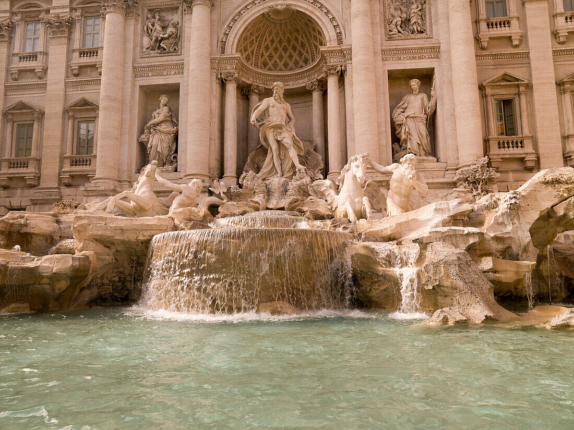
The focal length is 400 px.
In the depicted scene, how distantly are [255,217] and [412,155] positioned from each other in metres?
4.04

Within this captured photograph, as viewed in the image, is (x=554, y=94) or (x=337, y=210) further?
(x=554, y=94)

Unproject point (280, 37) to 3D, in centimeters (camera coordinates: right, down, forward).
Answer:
(-27, -736, 1652)

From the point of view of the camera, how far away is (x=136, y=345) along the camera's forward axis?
15.1ft

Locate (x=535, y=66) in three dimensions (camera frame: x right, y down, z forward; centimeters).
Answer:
(906, -543, 1458)

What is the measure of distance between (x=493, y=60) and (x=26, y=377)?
1682 cm

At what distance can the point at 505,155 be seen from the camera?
46.7 ft

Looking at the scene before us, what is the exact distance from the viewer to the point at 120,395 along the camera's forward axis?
9.86ft

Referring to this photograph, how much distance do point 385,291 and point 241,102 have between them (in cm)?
1209

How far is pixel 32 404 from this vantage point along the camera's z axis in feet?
9.41

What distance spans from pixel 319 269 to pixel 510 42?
1312cm

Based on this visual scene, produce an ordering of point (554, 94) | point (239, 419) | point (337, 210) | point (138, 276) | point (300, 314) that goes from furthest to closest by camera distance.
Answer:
point (554, 94), point (337, 210), point (138, 276), point (300, 314), point (239, 419)

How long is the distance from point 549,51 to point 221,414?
17.1 m

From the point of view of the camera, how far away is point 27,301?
751cm

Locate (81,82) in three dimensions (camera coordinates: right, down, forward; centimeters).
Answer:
(-866, -561, 1683)

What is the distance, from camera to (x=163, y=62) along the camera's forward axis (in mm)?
15867

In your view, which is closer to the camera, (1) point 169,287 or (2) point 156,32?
(1) point 169,287

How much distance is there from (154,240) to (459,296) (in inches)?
230

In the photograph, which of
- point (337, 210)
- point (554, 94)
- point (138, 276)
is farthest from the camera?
point (554, 94)

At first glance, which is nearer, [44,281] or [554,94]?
[44,281]

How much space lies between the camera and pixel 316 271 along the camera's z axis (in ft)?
24.2

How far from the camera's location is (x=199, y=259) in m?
7.27

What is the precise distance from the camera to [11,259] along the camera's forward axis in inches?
306
